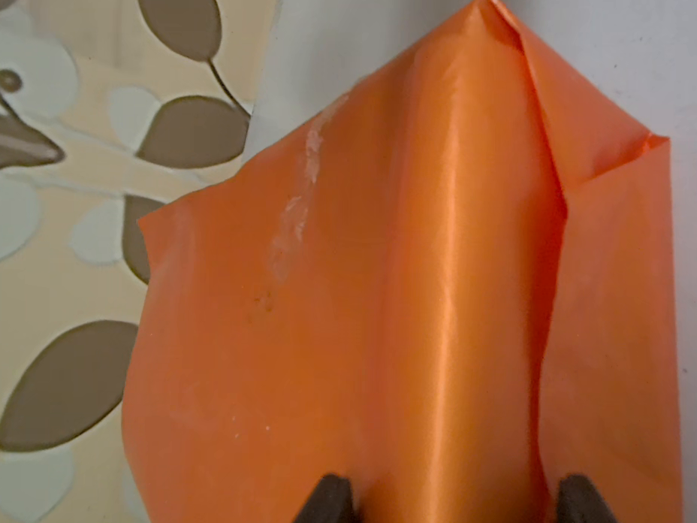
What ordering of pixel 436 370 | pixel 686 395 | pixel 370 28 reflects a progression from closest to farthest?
pixel 436 370 < pixel 686 395 < pixel 370 28

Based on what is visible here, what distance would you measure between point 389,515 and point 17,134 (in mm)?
481

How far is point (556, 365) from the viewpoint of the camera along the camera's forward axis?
0.303ft

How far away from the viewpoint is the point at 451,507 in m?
0.08

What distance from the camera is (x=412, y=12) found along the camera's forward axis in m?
0.28

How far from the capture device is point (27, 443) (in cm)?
47.9

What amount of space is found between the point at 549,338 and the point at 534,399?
11 millimetres

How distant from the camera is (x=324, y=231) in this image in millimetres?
137

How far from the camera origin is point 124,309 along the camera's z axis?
504mm

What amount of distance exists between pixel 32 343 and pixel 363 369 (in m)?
0.45

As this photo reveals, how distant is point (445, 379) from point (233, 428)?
9.0 centimetres

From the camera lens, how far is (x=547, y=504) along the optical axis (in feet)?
0.28

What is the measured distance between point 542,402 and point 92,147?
0.48m

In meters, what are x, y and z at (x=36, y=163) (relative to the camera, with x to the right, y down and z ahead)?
(-0.245, -0.078, 0.470)

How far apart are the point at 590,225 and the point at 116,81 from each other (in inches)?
19.21

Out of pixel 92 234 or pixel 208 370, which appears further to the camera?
pixel 92 234

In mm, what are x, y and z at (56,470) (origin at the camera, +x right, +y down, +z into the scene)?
(-229, 156, 489)

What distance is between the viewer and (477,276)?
88 mm

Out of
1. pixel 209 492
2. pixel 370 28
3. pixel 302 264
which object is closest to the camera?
pixel 302 264

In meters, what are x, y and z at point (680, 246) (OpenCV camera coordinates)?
(0.087, -0.003, 0.118)

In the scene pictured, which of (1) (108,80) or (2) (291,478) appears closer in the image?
(2) (291,478)

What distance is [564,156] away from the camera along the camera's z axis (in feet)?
0.32

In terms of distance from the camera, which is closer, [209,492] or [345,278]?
[345,278]
